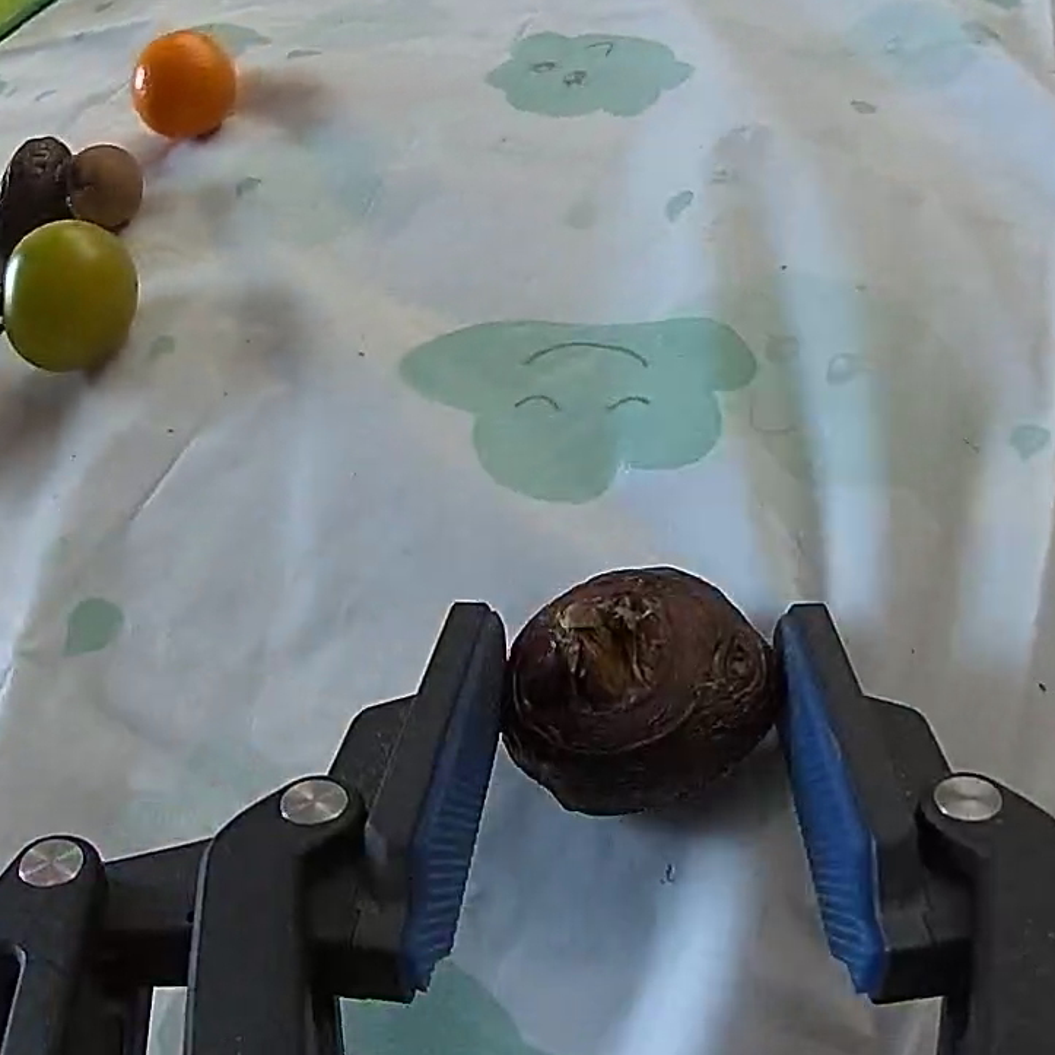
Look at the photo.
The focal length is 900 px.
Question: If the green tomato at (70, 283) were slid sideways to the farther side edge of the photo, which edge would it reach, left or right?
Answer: right

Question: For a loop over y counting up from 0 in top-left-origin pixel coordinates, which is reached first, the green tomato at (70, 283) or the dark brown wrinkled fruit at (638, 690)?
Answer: the green tomato

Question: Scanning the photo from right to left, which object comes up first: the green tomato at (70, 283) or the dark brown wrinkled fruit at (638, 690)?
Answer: the dark brown wrinkled fruit

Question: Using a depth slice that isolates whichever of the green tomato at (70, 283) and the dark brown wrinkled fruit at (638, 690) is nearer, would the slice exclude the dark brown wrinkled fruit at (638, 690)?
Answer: no

